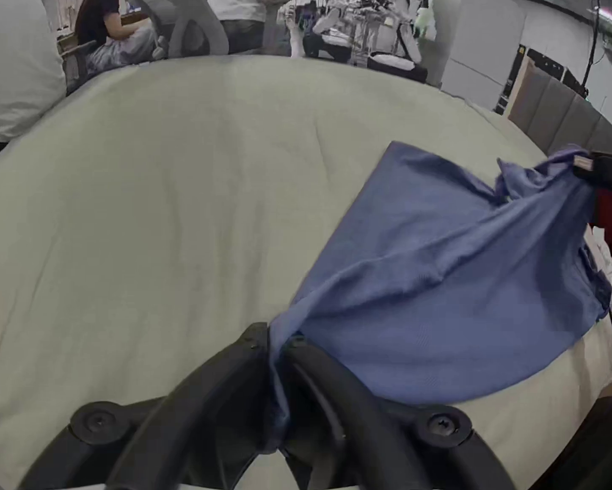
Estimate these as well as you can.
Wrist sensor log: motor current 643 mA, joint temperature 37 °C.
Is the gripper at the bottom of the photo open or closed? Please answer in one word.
Closed

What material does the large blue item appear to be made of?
Soft woven fabric

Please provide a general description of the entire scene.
A black gripper in the foreground pinches one part of a blue cloth item, while another dark gripper at the right edge holds it up at a different point. The cloth lies partly spread over a broad surface with a pale green cover. Behind it are seated people, a grey chair and assorted equipment in a bright indoor room.

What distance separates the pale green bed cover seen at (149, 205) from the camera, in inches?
Estimated at 8.9 in.

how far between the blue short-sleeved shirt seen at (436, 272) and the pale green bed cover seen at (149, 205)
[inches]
I'd say 11.9 in.

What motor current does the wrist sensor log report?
The reported motor current is 643 mA.

